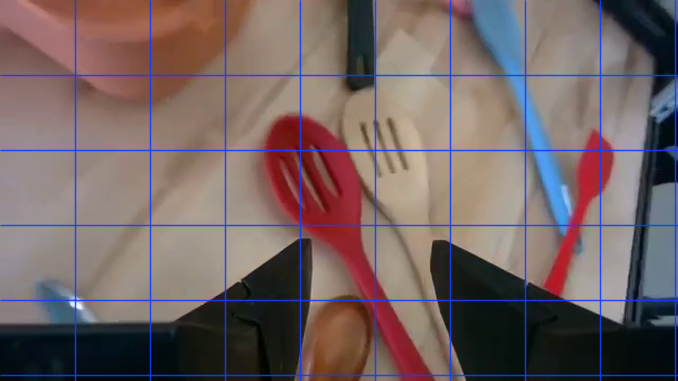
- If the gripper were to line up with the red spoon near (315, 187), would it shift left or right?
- Left.
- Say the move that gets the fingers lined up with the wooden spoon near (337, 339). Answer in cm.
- Left: 1.3 cm; down: 9.2 cm.
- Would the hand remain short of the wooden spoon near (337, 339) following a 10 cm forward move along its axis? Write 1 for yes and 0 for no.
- 0
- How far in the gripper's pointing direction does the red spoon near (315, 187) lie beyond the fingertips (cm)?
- 11.5 cm.
